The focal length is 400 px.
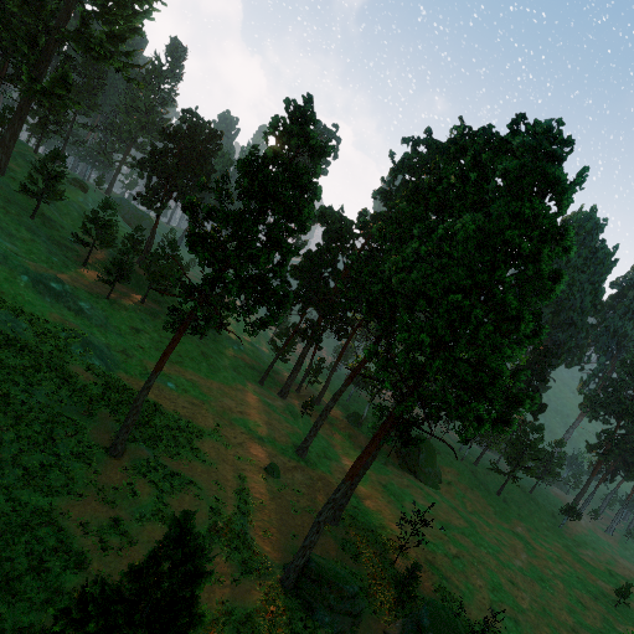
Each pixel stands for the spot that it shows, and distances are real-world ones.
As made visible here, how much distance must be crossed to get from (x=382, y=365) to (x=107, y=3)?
216ft

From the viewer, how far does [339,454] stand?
4997 centimetres

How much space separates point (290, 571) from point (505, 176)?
26556 mm

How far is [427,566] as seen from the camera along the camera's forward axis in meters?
33.3

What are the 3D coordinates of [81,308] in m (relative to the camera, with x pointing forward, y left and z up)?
(39.86, 22.22, 0.65)

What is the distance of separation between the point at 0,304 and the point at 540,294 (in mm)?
36746

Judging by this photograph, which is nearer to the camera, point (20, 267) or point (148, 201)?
point (20, 267)

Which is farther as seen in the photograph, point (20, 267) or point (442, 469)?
point (442, 469)

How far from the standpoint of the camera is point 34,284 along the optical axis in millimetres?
36963

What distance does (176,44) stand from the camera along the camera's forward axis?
82537 millimetres

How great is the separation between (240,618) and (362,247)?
46754 mm

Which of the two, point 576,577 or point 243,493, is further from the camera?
point 576,577

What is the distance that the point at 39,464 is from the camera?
72.0ft

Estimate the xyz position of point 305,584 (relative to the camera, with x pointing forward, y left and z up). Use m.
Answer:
(23.23, 0.65, -16.47)

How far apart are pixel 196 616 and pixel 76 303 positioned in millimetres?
35803

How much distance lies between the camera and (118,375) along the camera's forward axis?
35.9 meters

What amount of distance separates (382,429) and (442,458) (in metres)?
45.3

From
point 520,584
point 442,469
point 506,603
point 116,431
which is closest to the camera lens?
point 116,431

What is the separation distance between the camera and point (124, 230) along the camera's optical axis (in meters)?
74.4

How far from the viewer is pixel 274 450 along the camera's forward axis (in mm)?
39383

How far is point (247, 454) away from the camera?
35.9 m

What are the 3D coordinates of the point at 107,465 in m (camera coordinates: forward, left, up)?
(24.91, 12.83, -9.26)

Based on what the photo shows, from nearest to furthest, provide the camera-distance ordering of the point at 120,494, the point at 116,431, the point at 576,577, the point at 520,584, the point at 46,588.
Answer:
1. the point at 46,588
2. the point at 120,494
3. the point at 116,431
4. the point at 520,584
5. the point at 576,577
